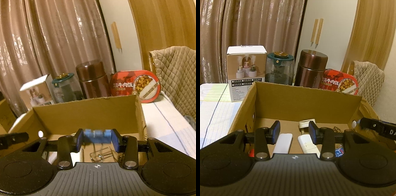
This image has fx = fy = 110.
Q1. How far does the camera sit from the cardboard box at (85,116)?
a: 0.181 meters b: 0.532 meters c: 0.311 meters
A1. c

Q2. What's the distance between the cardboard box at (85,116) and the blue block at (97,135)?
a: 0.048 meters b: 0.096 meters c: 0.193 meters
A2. c

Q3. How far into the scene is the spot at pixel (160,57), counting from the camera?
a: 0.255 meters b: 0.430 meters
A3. b

